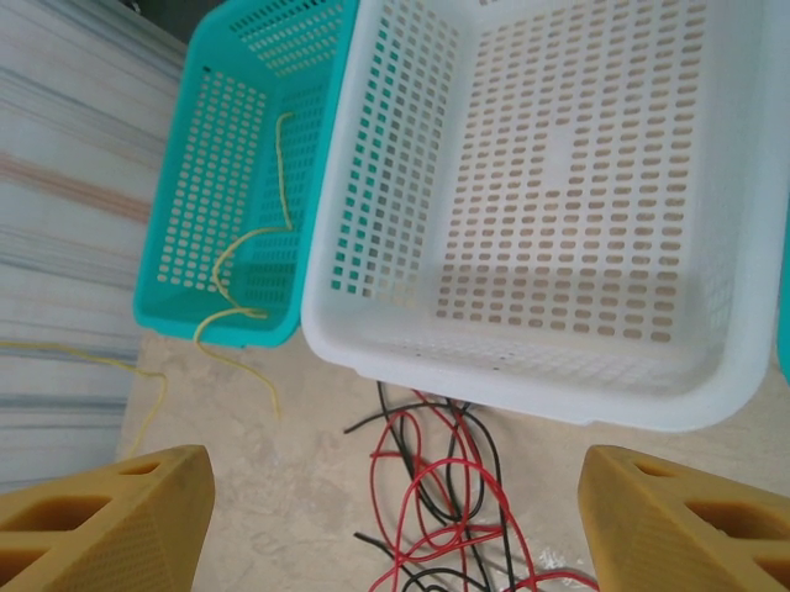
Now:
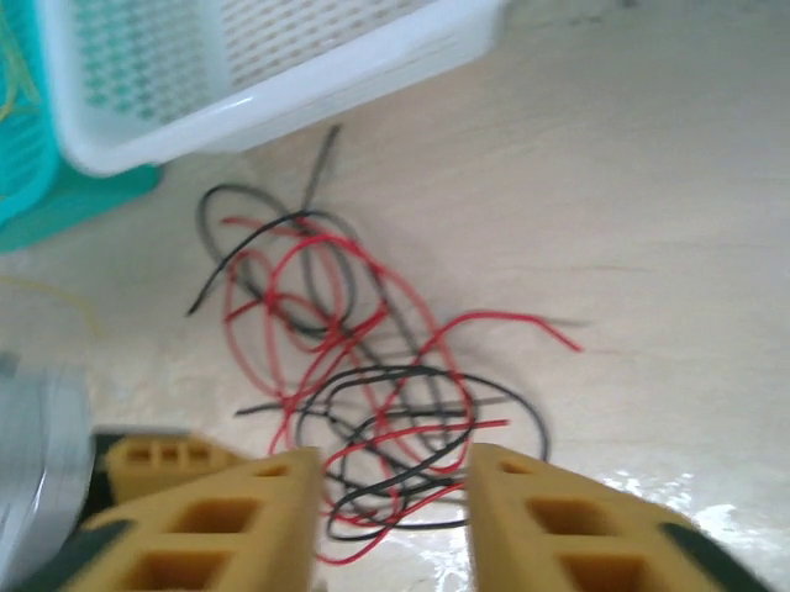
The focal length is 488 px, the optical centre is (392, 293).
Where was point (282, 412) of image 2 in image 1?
[392, 560]
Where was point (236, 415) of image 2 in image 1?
[355, 534]
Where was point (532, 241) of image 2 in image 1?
hidden
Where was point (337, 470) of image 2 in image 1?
out of view
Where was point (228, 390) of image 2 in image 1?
[356, 511]
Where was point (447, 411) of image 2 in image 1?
out of view
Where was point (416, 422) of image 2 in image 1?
out of view
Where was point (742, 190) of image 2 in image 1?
out of view
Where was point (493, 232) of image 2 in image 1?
hidden
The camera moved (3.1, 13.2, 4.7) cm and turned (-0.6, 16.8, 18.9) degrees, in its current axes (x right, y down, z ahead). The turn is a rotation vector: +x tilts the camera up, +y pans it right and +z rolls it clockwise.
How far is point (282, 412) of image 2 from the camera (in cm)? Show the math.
Same point in image 1: (392, 560)
Lens distortion: small
Corrected for the turn = (392, 560) rotated by (0.6, -16.8, -18.9) degrees = (337, 567)
Disparity in y = 567 - 412 = 155 px
Pixels from centre = 567 - 293 = 274 px
Depth = (focal length × move down - pixels from centre × move ahead) / disparity = (488 × 13.2 - 274 × 4.7) / 155 = (6441.6 - 1287.8) / 155 = 5153.8 / 155 = 33.3 cm
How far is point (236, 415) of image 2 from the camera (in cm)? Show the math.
Same point in image 1: (355, 534)
Lens distortion: small
Corrected for the turn = (355, 534) rotated by (0.6, -16.8, -18.9) degrees = (292, 561)
Disparity in y = 561 - 415 = 146 px
Pixels from centre = 561 - 293 = 268 px
Depth = (focal length × move down - pixels from centre × move ahead) / disparity = (488 × 13.2 - 268 × 4.7) / 146 = (6441.6 - 1259.6) / 146 = 5182 / 146 = 35.5 cm
